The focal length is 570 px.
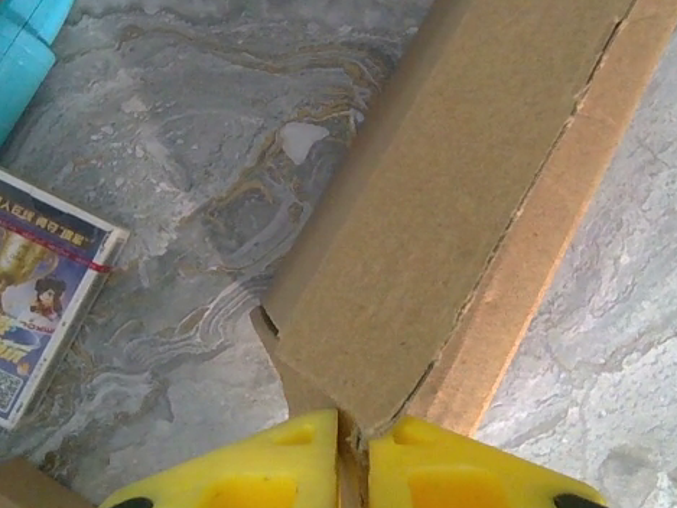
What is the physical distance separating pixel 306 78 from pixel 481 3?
154 mm

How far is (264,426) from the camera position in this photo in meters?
0.250

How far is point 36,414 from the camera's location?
239mm

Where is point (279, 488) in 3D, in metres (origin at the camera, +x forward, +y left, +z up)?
(0.072, 0.007, -0.029)

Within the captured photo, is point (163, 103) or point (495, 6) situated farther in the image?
point (163, 103)

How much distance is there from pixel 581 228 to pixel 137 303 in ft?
0.681

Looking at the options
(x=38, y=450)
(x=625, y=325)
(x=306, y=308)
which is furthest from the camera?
(x=625, y=325)

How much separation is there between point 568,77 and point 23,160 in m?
0.229

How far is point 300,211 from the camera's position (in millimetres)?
256

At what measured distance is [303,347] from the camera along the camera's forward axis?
0.330 feet

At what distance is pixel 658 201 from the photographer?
27.6cm

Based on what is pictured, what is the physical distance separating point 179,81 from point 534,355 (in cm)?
20.6

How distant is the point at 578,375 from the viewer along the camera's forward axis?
0.267 meters

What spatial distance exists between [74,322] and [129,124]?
0.290ft

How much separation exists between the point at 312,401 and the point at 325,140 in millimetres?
177

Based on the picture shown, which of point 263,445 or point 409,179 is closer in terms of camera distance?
point 263,445

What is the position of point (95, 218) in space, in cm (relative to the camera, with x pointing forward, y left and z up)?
(22.8, 9.8, 1.4)

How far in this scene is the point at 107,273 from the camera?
241 millimetres

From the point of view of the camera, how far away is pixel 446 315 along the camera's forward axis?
9.0cm

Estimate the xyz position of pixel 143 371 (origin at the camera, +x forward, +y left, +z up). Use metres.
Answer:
(0.245, 0.084, -0.050)

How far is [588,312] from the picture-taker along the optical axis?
0.269 meters

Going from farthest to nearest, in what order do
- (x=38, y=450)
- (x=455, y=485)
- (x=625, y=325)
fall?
(x=625, y=325), (x=38, y=450), (x=455, y=485)

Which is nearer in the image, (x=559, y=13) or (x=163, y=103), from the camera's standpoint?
(x=559, y=13)
